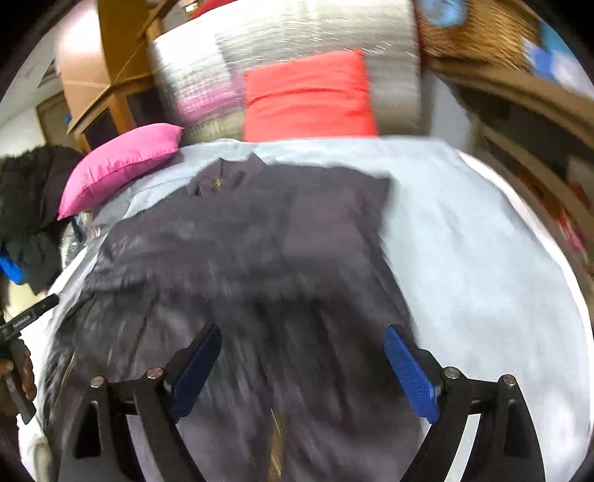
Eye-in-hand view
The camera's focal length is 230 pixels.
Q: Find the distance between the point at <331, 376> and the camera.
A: Roughly 5.6in.
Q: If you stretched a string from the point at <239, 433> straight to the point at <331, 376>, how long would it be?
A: Roughly 3.2in.
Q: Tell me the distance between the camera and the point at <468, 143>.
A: Roughly 25.6in.
